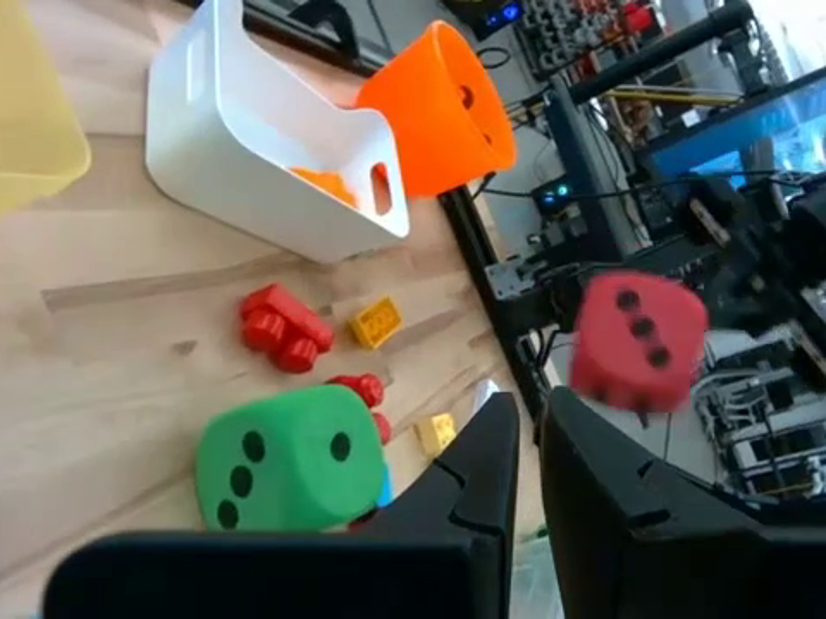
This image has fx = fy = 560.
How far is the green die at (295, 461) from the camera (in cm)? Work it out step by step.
Real size ≈ 10.3 cm
Edges: (197, 482), (379, 445)
Size in the image = √((379 − 197)² + (482 − 445)²) = 186 px
Distance = focal length × real size ÷ size in the image = 560 × 10.3 ÷ 186 = 31.0 cm
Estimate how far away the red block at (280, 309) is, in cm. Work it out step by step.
Real size ≈ 6.5 cm
Edges: (249, 296), (332, 332)
Size in the image = √((332 − 249)² + (332 − 296)²) = 90 px
Distance = focal length × real size ÷ size in the image = 560 × 6.5 ÷ 90 = 40.4 cm
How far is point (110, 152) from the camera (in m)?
0.348
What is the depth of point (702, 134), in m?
1.055
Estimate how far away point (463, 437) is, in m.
0.083
